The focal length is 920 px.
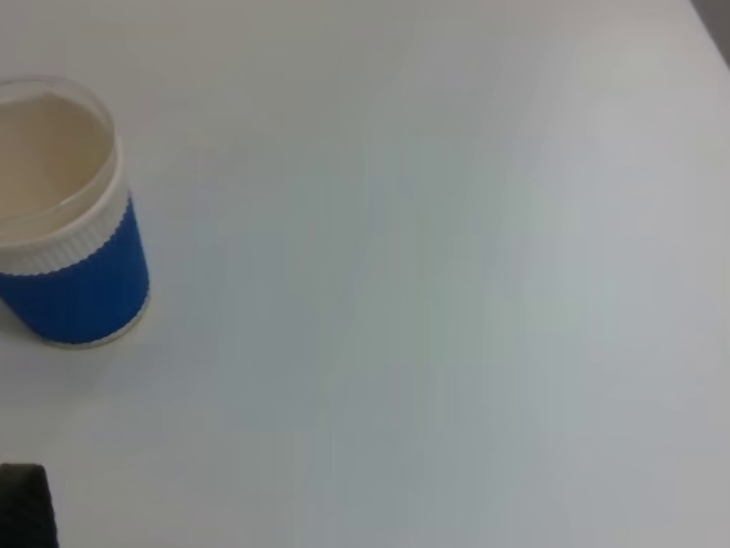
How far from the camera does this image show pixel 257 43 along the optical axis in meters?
0.55

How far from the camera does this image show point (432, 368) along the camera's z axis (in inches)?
15.97

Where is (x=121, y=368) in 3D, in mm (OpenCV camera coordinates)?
(-107, 42, 408)

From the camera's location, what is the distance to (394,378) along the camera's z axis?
40.3 cm

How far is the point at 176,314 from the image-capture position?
426 millimetres

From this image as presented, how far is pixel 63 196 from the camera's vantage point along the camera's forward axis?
14.90 inches

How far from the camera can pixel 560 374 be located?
40.2cm

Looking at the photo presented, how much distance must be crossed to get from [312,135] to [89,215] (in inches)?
6.95

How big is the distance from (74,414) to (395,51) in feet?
0.92

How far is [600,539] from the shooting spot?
1.164 ft

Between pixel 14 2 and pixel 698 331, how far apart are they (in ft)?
1.44

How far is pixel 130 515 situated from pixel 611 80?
34.7cm

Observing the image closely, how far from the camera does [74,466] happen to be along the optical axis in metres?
0.38

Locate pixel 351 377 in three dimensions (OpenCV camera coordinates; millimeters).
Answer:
(-6, 45, 403)

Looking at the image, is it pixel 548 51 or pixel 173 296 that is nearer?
pixel 173 296

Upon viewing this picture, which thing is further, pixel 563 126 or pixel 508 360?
pixel 563 126

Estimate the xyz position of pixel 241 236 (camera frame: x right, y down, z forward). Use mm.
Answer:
(-61, -18, 455)

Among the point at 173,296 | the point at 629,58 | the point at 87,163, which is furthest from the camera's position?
the point at 629,58

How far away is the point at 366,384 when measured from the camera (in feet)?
1.31

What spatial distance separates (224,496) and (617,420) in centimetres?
16.7

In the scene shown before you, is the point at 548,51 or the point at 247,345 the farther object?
the point at 548,51

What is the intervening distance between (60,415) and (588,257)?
0.825ft

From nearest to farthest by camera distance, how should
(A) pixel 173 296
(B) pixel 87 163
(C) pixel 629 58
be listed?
1. (B) pixel 87 163
2. (A) pixel 173 296
3. (C) pixel 629 58
